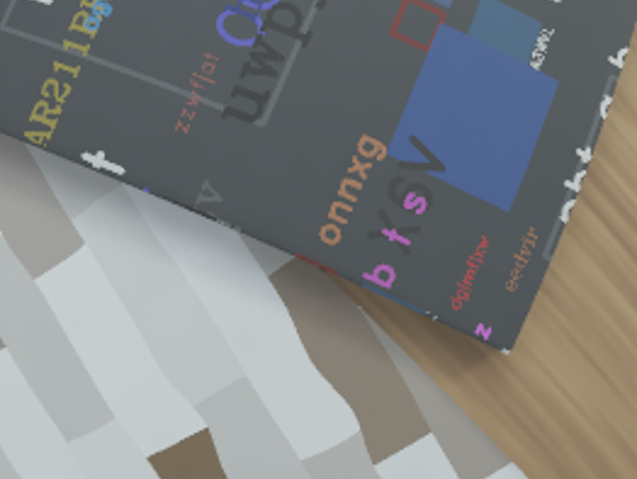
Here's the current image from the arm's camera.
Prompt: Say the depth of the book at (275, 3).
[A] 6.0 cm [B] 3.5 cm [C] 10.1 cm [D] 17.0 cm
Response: D

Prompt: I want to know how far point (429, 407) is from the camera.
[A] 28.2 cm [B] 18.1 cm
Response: B

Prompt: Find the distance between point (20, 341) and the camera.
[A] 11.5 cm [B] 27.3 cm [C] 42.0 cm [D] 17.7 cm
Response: D

